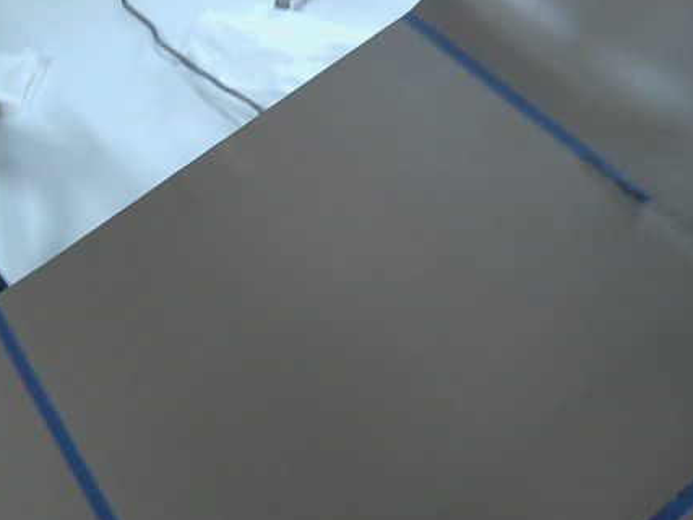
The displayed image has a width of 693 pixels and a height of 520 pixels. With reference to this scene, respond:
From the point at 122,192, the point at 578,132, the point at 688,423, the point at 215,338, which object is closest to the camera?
the point at 688,423

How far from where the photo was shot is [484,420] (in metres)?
0.46

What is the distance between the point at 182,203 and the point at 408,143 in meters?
0.18

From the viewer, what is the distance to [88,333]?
0.52m

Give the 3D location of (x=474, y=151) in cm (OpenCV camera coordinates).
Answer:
(9.3, -7.8, 56.3)

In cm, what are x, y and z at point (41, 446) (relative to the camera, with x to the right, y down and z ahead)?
(-20.1, 12.3, 48.2)

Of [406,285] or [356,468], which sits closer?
[356,468]

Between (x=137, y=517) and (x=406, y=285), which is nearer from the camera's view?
(x=137, y=517)

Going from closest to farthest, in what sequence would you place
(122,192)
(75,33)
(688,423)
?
(688,423)
(122,192)
(75,33)

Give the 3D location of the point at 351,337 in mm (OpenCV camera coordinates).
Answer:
(3, 51, 498)

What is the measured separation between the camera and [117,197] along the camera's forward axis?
0.71 m

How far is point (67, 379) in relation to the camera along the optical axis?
50.5cm

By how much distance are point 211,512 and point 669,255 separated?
33.3 cm

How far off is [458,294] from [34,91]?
0.53 m

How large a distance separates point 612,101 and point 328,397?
30.2 cm

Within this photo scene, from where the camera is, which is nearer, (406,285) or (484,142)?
(406,285)

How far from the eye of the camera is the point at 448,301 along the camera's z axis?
0.50 metres

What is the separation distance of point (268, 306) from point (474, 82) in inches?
9.45

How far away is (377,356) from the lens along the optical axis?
19.25 inches

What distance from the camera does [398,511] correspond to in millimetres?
438

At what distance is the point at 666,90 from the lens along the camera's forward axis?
57.1 centimetres

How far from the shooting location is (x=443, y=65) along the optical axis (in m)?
0.61

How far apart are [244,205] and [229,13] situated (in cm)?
32.4
